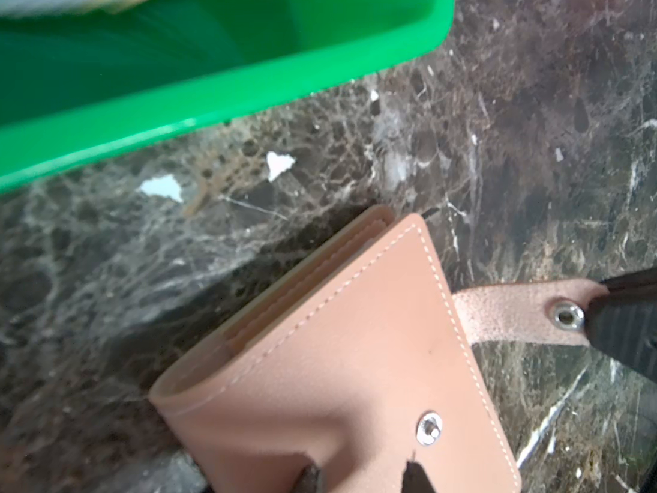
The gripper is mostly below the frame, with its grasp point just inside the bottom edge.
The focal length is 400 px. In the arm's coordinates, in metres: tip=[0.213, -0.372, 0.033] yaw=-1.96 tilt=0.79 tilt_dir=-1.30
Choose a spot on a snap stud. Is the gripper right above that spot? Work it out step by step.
Snap stud: pixel (430, 427)
Where the gripper would land: (342, 480)
Error right in the image ≈ 0.029 m
Error up in the image ≈ 0.005 m
Image right, in the arm's axes = (cos(yaw), sin(yaw)) = (cos(-1.96), sin(-1.96)) = (-0.379, -0.925)
Image up, in the arm's axes = (-sin(yaw), cos(yaw)) = (0.925, -0.379)
Move = error right × image right + error up × image up = 0.029 × (-0.379, -0.925) + 0.005 × (0.925, -0.379) = (-0.006, -0.029) m
Goal = tip + move = (0.213, -0.372) + (-0.006, -0.029) = (0.207, -0.401) m
Distance to move = √((-0.006)² + (-0.029)²) = 0.030 m
Lined up (within 0.02 m)? 0.030 ≥ 0.02, so no
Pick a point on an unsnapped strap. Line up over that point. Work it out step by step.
Unsnapped strap: pixel (511, 313)
Where the gripper would land: (342, 480)
Error right in the image ≈ 0.062 m
Error up in the image ≈ 0.032 m
Image right, in the arm's axes = (cos(yaw), sin(yaw)) = (cos(-1.96), sin(-1.96)) = (-0.379, -0.925)
Image up, in the arm's axes = (-sin(yaw), cos(yaw)) = (0.925, -0.379)
Move = error right × image right + error up × image up = 0.062 × (-0.379, -0.925) + 0.032 × (0.925, -0.379) = (0.006, -0.069) m
Goal = tip + move = (0.213, -0.372) + (0.006, -0.069) = (0.219, -0.441) m
Distance to move = √(0.006² + (-0.069)²) = 0.069 m
Already lined up (within 0.02 m)? 0.069 ≥ 0.02, so no
